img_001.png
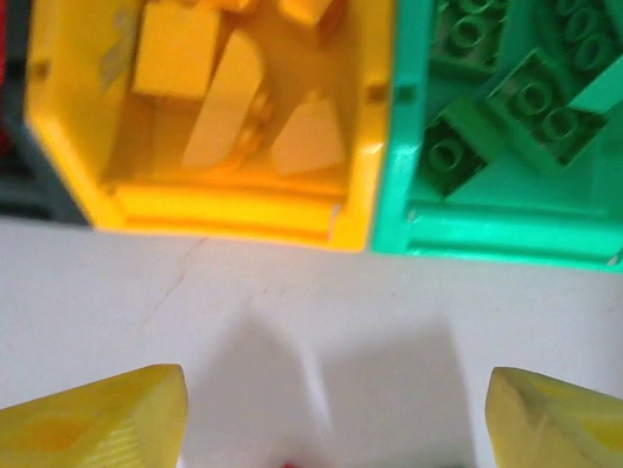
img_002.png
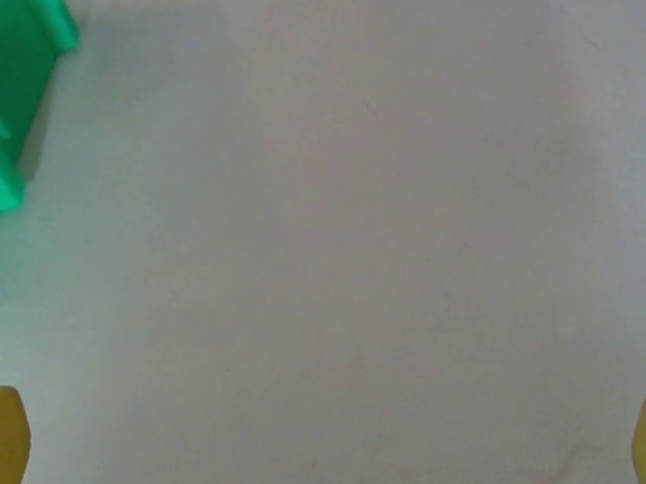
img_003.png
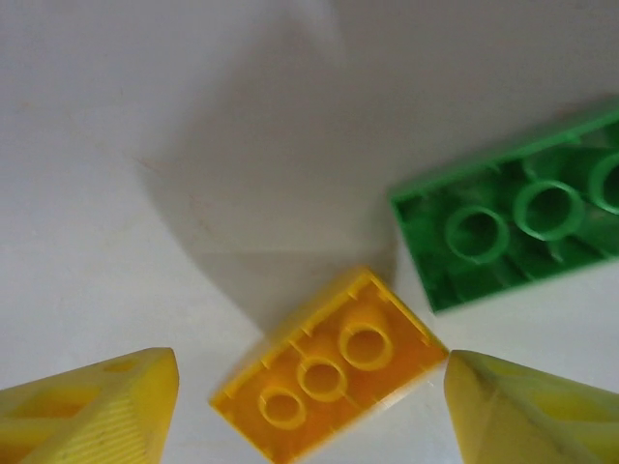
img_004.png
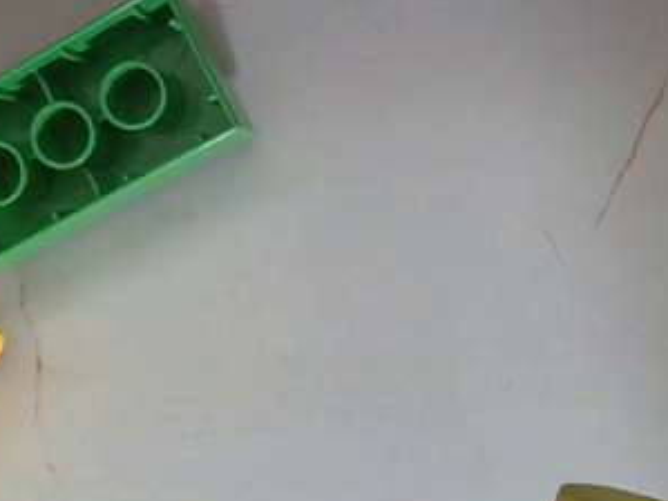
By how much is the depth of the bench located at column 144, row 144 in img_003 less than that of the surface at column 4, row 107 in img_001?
43 millimeters
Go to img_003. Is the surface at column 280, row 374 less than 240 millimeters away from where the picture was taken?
Yep
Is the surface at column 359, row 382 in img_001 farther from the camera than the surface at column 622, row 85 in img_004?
Yep
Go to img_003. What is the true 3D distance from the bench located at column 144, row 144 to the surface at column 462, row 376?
110 millimeters
